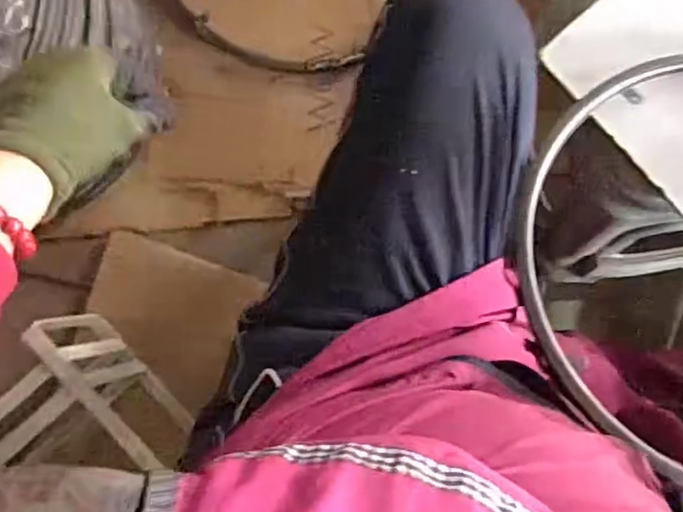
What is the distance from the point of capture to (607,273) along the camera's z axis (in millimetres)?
772

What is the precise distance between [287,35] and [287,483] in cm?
80.2

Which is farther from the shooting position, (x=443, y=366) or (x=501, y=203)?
(x=501, y=203)

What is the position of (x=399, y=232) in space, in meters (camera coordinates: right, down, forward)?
(0.043, -0.015, 0.433)

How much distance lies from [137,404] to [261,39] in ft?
1.732

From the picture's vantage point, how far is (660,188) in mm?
556

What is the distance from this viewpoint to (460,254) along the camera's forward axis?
0.447 m

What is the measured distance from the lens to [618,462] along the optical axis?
1.097 ft

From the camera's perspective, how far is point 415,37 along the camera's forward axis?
43.2 cm

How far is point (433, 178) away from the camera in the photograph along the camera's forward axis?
42.6cm

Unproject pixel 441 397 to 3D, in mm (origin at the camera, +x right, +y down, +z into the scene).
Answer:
(54, 74, 326)

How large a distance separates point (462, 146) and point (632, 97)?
23.2 cm

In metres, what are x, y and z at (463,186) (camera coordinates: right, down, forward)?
(0.087, -0.048, 0.435)

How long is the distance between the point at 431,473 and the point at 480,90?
0.279 metres

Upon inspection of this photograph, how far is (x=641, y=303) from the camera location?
0.853m

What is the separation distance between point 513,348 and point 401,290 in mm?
103

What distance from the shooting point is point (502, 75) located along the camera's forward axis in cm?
42.5

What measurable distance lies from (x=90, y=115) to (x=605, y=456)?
353 mm

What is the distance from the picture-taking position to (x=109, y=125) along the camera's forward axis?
0.416 m
